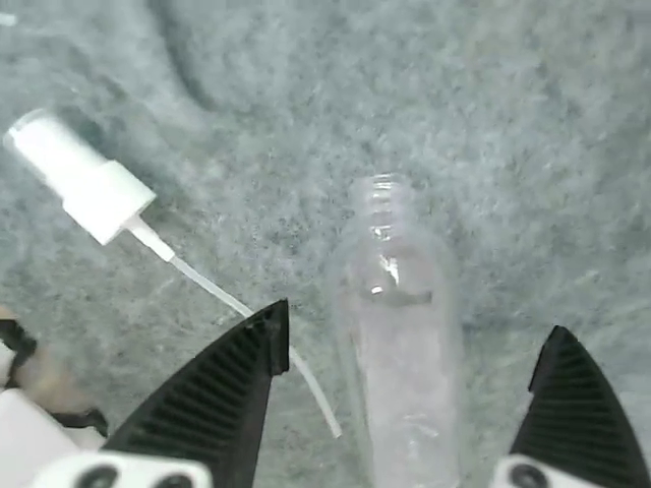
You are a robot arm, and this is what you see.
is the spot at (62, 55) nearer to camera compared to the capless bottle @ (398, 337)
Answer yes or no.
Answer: Yes.
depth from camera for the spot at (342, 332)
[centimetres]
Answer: It's 18.9cm away.
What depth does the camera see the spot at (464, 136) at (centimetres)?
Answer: Approximately 15.5cm.
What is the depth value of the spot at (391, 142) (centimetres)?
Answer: Its depth is about 15.7cm.
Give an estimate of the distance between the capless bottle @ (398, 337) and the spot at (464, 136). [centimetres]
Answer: Estimated: 8.3cm.
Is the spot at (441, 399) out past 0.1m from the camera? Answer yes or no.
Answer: Yes.
